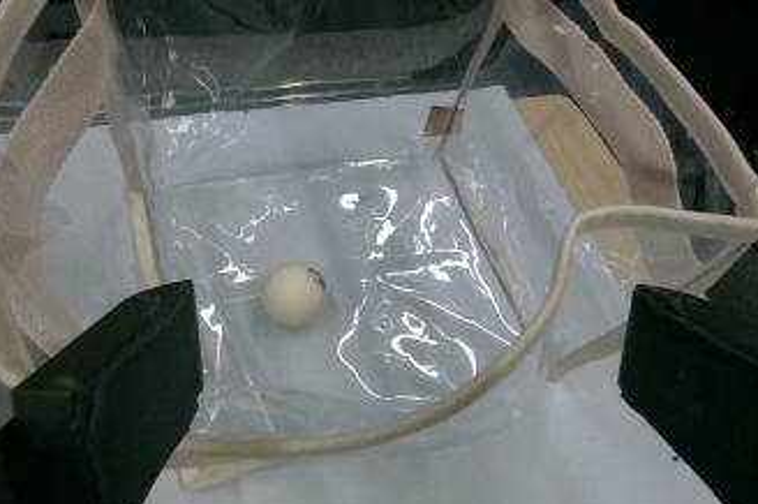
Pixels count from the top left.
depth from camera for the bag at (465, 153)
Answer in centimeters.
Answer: Close to 42.9 cm.
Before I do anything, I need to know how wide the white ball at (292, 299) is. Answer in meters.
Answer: Probably around 0.039 m.
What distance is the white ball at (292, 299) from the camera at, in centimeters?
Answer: Somewhere near 32.2 cm.
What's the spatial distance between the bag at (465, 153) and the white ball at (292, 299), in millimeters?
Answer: roughly 208 mm
